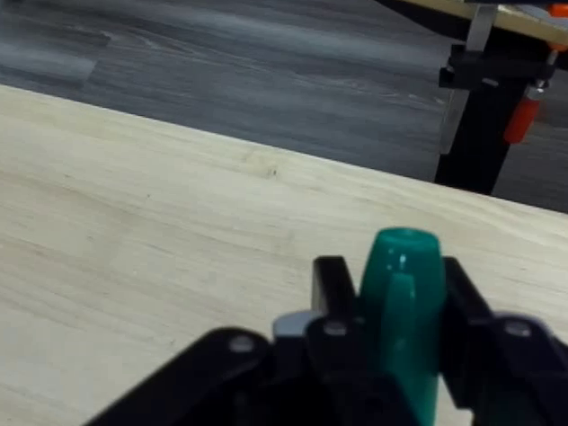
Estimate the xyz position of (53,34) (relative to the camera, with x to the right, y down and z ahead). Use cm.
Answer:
(-58.1, -44.9, 166.4)

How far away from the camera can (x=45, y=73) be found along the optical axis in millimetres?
1606

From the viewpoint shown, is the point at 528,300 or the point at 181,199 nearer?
the point at 528,300

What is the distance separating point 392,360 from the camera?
150mm

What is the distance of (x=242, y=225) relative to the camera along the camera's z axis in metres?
0.41

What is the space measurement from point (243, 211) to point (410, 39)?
1.27 metres

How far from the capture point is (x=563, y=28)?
57.4cm

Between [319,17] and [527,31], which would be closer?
[527,31]

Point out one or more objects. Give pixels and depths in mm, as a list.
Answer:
- green cap (405, 261): 153 mm

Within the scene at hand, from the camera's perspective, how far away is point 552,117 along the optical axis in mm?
1459

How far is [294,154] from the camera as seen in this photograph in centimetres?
42.9

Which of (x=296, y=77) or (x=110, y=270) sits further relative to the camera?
(x=296, y=77)

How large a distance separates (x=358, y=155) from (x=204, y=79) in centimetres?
41.8

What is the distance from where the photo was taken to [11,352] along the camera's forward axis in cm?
37.6

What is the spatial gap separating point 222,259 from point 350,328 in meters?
0.28

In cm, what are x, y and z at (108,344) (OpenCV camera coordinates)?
(-10.1, 7.6, 37.5)

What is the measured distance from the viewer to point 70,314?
1.266 ft

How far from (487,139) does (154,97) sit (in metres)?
0.98
